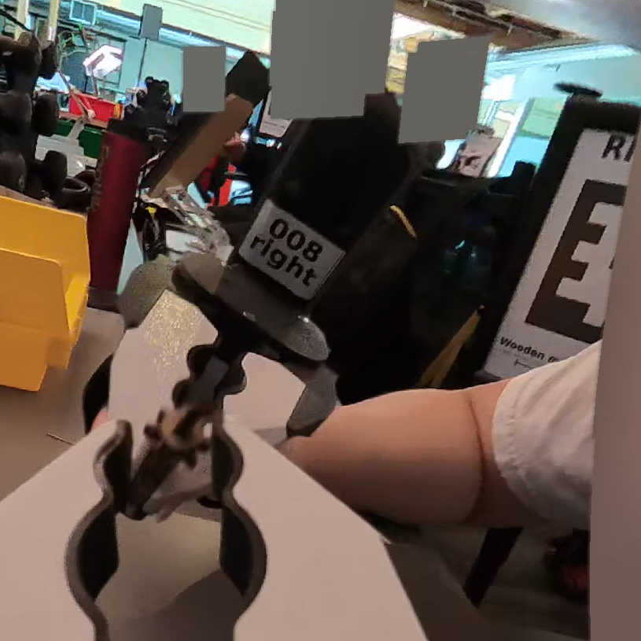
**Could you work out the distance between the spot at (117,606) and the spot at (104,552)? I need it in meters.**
0.200 meters

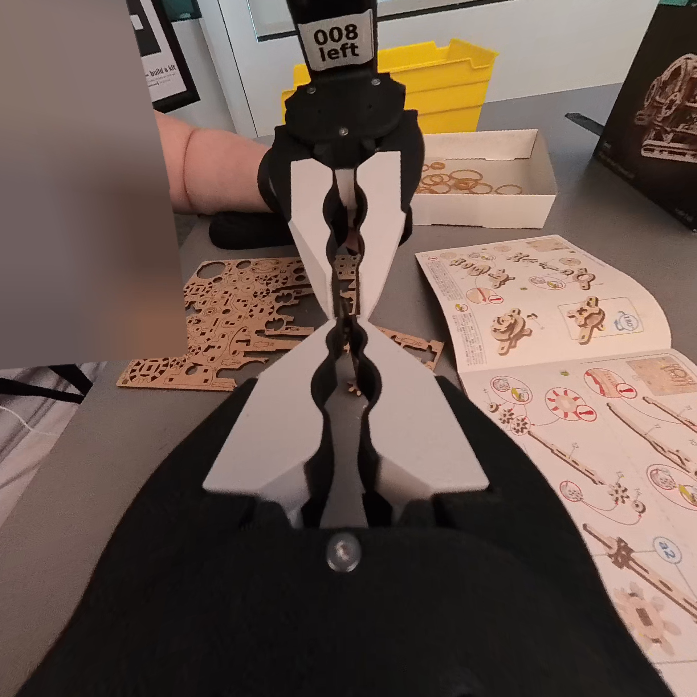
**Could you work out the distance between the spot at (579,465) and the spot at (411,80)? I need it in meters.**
0.471 meters

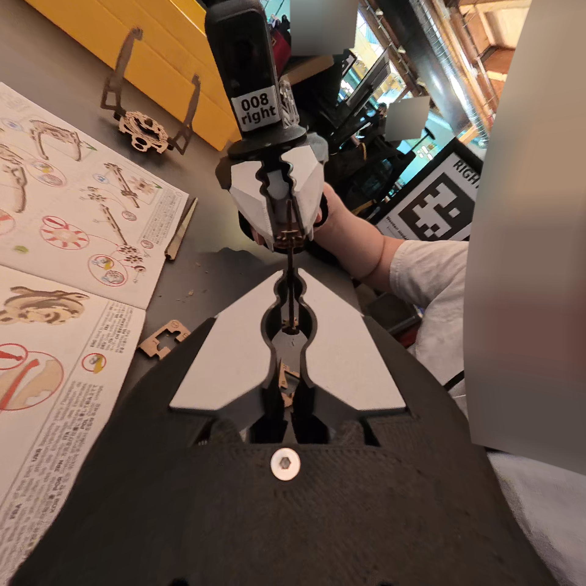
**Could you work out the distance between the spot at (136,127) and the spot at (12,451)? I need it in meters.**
0.278 meters

